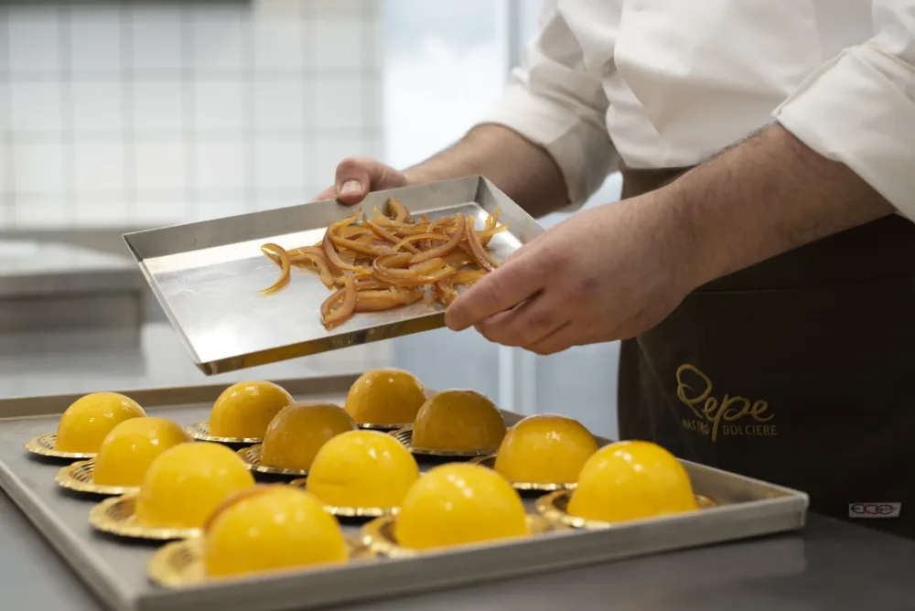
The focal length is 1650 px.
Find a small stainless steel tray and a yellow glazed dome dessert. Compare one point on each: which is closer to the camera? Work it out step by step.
Small stainless steel tray: at (289, 316), depth ≈ 115.0 cm
Yellow glazed dome dessert: at (270, 533), depth ≈ 86.4 cm
Depths: 86.4 < 115.0
Closer: yellow glazed dome dessert
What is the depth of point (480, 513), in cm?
90.6
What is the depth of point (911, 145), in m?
1.050
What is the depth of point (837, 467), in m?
1.207
